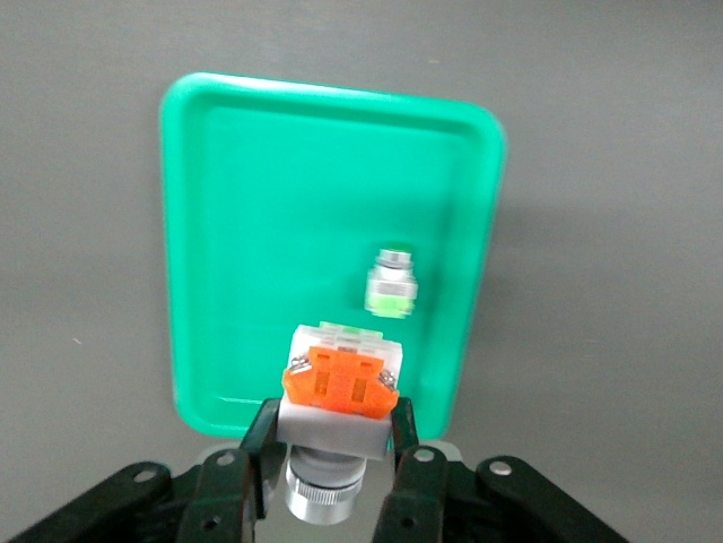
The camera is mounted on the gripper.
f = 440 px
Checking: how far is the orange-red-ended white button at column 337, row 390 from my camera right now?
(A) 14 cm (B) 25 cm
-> A
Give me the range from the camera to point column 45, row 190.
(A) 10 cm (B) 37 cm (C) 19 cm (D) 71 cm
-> B
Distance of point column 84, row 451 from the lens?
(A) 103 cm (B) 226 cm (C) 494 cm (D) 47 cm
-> D
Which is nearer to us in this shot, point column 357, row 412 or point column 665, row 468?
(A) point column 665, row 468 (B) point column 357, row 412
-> B
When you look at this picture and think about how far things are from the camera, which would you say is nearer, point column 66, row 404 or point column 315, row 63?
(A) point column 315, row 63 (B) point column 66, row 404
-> A
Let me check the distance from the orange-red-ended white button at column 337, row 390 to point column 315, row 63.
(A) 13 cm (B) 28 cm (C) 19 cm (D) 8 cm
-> B
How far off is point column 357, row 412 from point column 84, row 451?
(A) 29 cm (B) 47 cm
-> B
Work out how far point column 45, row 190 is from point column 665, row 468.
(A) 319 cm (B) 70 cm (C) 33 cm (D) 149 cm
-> B
